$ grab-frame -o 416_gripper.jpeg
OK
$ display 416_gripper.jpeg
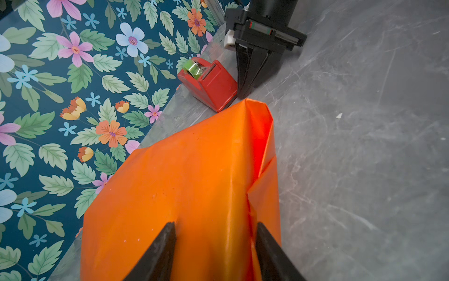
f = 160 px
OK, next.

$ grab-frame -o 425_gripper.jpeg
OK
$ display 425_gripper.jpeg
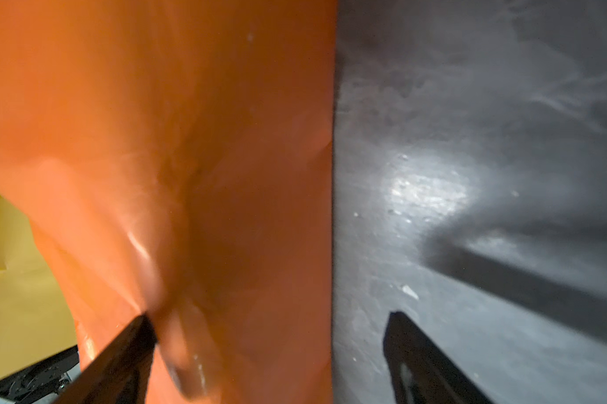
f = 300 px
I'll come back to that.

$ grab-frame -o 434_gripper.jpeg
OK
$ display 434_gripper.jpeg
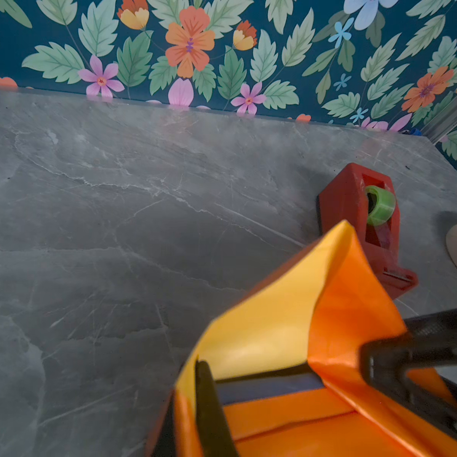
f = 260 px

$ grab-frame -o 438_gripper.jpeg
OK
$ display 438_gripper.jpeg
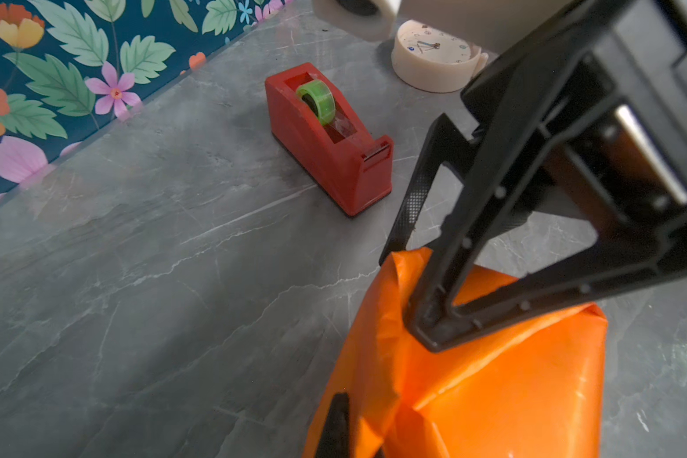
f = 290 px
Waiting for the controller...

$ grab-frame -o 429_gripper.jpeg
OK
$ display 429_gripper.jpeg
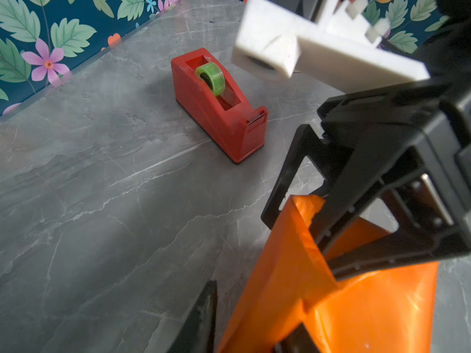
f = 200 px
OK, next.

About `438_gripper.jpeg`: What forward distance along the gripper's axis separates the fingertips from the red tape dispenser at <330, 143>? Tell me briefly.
About 228 millimetres, forward only.
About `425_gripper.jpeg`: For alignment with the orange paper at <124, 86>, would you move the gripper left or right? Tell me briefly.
Left.
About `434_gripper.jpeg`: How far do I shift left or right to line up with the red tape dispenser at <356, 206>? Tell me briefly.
Close to 182 millimetres right.
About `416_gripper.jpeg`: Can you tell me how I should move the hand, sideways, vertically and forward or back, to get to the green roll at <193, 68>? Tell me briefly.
39 millimetres left, 71 millimetres up and 271 millimetres forward.
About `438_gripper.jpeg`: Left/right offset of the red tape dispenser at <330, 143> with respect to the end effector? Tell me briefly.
I'd say 17 millimetres left.
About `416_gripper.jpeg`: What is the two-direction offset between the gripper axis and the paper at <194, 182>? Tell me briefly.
Roughly 13 millimetres left and 17 millimetres up.
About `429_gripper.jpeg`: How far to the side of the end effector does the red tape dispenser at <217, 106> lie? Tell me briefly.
32 millimetres left, roughly.
